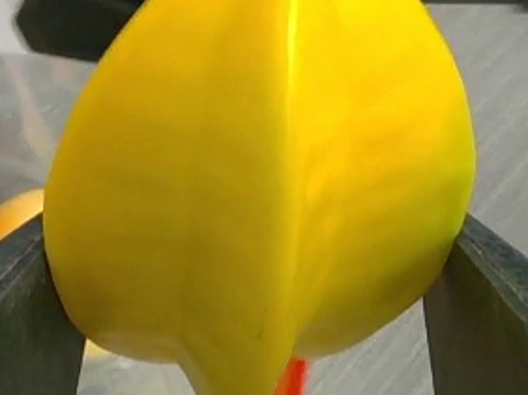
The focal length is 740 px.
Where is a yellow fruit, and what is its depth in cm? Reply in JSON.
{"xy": [259, 186], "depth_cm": 9.7}
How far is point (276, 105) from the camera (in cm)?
9.5
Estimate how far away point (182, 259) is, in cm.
10.5
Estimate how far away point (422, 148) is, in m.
0.108
